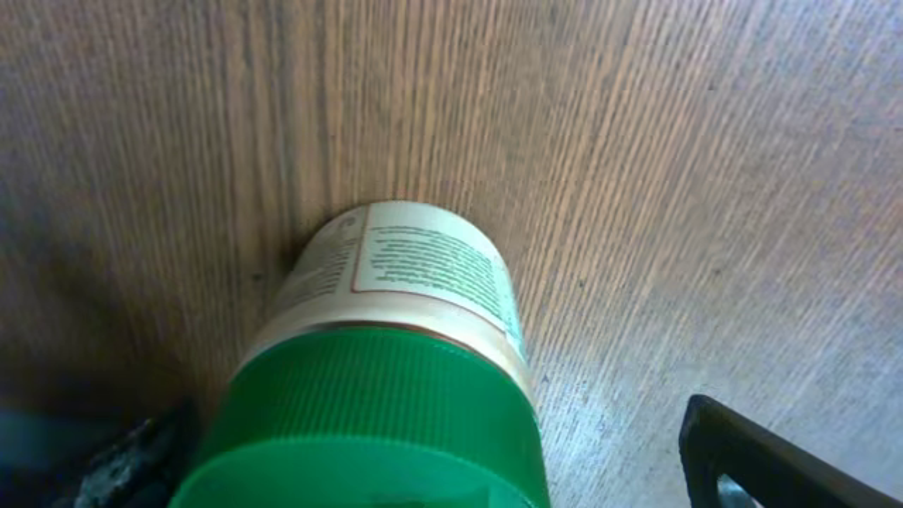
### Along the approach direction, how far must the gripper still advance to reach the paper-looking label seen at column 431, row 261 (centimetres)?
2.0 centimetres in the pointing direction.

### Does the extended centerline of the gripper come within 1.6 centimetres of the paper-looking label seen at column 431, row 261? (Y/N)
N

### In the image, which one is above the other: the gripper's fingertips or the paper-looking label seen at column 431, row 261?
The paper-looking label seen at column 431, row 261 appears above the gripper's fingertips in the image.

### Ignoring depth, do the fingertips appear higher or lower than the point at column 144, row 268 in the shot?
The fingertips are lower in the shot.

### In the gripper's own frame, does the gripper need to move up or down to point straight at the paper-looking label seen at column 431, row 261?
In the gripper frame, pointing straight at the paper-looking label seen at column 431, row 261 requires the gripper to move up.

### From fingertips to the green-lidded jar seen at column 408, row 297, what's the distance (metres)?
My estimate: 0.028 metres.

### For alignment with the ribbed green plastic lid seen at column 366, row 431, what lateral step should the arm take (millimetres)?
11 millimetres left to line up with the ribbed green plastic lid seen at column 366, row 431.

